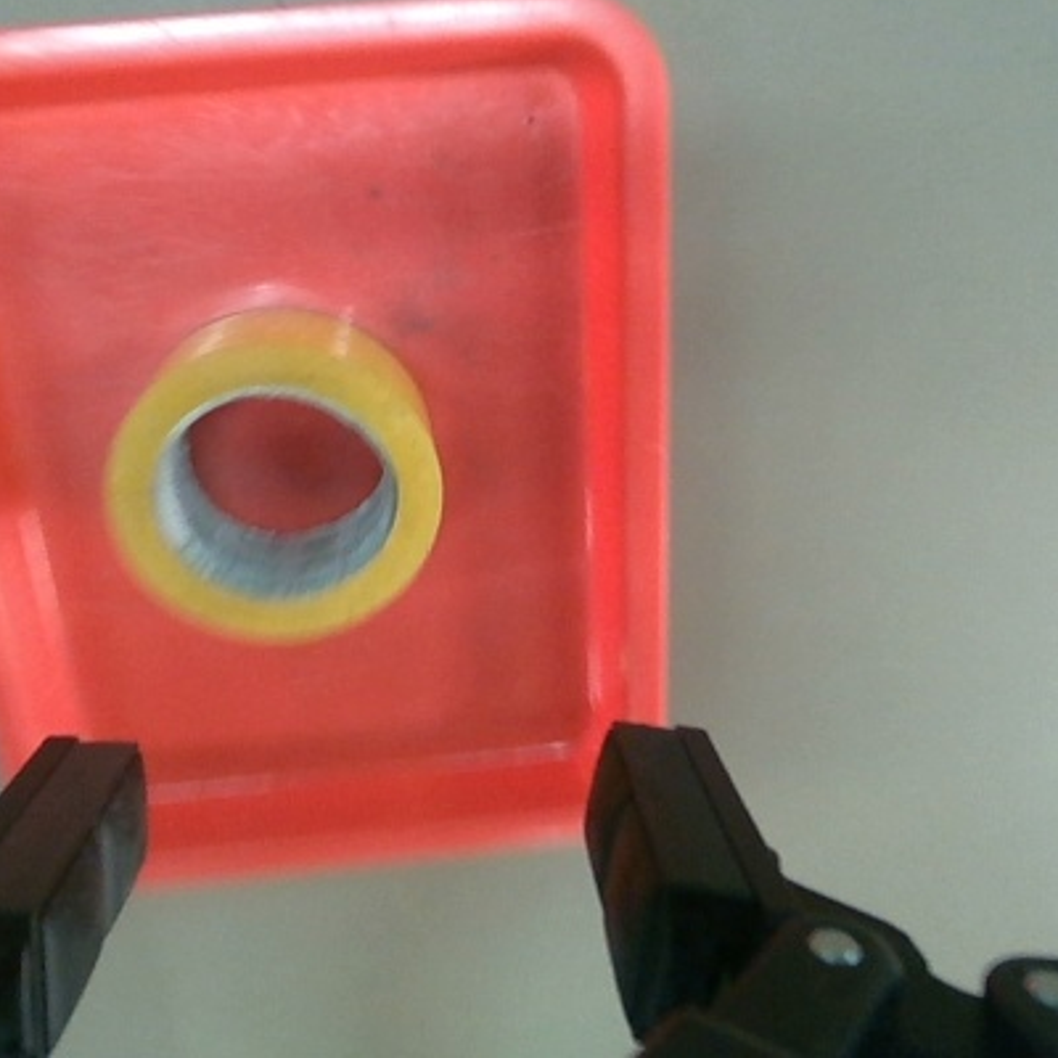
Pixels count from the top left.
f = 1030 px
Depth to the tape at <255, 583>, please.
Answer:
37 cm
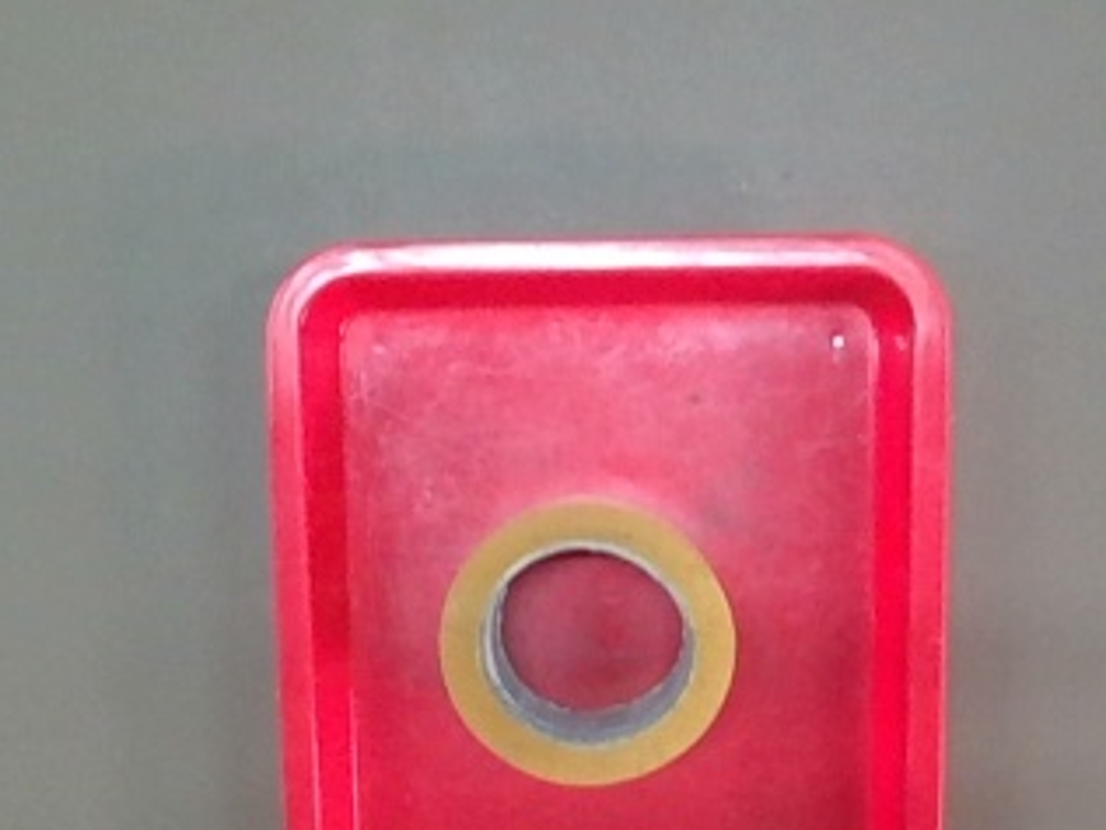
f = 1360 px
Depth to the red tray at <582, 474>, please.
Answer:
56 cm
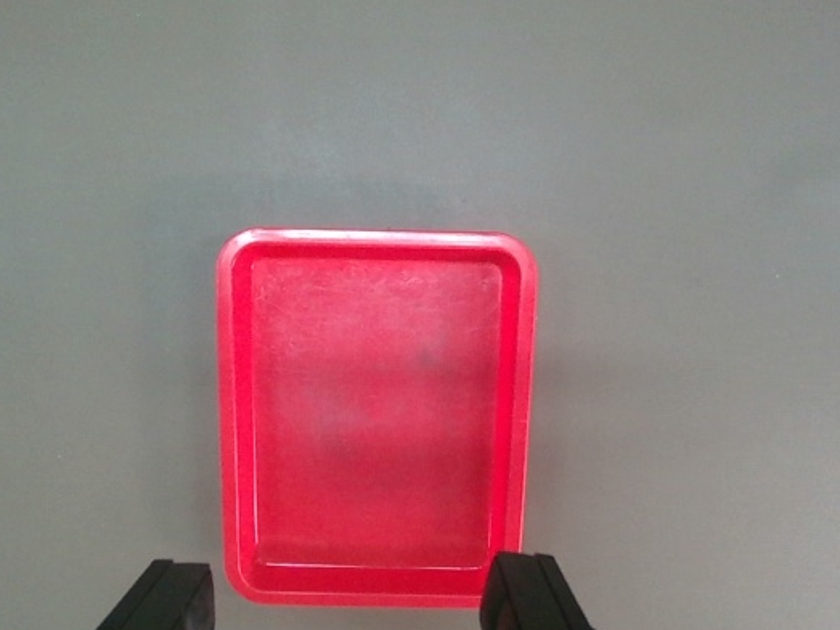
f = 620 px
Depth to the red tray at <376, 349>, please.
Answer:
55 cm
